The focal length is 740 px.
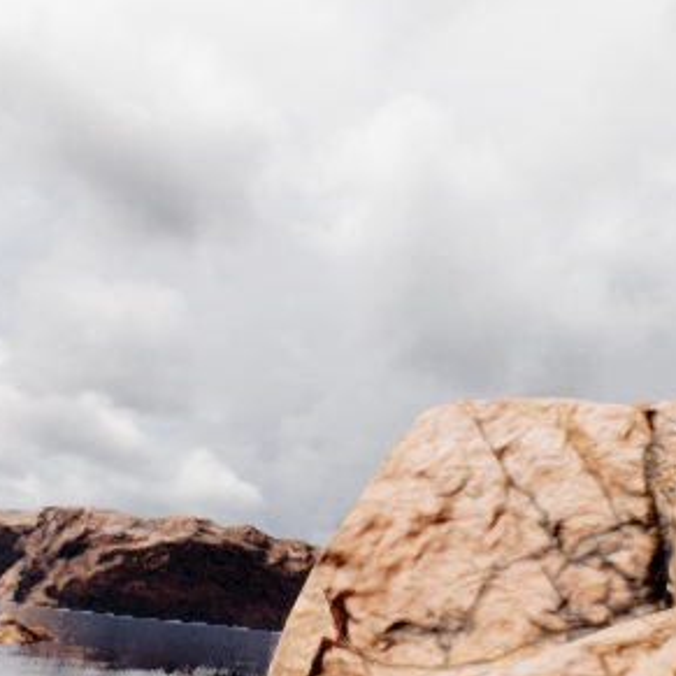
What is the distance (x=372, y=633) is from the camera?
2330 inches

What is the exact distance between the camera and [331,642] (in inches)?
2098

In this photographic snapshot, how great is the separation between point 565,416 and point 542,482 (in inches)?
259

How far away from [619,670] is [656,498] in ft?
76.2

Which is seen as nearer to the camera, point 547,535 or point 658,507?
point 658,507

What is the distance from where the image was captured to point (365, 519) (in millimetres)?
66203

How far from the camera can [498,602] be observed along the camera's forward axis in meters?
57.7

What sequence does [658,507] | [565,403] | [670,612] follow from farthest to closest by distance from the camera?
[565,403], [658,507], [670,612]

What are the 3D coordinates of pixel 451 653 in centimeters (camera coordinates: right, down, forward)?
(883, 2515, 5651)

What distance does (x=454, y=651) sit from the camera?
56.5 m

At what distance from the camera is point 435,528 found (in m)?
64.9

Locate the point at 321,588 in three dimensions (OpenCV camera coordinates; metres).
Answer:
(-1.48, 21.75, 61.13)

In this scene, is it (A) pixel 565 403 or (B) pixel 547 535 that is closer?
(B) pixel 547 535

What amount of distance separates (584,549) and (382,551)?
1648cm

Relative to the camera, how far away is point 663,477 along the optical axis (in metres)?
58.3

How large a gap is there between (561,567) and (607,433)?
12093mm

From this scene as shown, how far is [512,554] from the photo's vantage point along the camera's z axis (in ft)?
200

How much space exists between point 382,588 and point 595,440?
2188cm

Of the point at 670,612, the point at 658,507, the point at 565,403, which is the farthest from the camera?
the point at 565,403

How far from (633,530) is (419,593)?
57.1 feet

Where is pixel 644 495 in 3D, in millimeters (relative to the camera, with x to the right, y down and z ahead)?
(23612, 12808, 58643)

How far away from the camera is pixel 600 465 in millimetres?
62184
